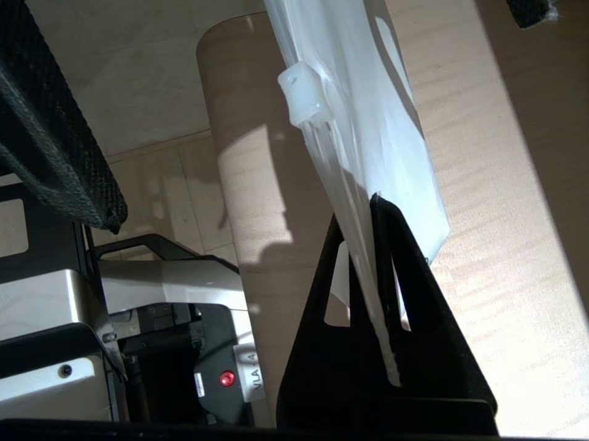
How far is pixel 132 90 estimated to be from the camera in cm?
124.5

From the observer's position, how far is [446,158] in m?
0.262

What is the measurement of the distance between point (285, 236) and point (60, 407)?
25.7cm

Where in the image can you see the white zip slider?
(302, 95)

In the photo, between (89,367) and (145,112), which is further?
(145,112)

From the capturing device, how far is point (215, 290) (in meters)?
0.790

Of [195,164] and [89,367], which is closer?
[89,367]

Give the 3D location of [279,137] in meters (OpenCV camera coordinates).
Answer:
(-0.010, -0.057, 0.273)

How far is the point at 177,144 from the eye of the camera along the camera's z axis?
1182mm

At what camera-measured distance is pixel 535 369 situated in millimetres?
230

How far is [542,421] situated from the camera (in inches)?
8.83

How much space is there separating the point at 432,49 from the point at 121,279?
0.720m

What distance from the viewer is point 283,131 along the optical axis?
0.896 feet

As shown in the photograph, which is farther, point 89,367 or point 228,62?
point 89,367

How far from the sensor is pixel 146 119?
1.215 meters

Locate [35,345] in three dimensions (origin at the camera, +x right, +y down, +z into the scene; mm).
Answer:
(-244, 119, 395)

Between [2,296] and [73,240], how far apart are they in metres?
0.078

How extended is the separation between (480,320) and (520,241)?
0.059 m
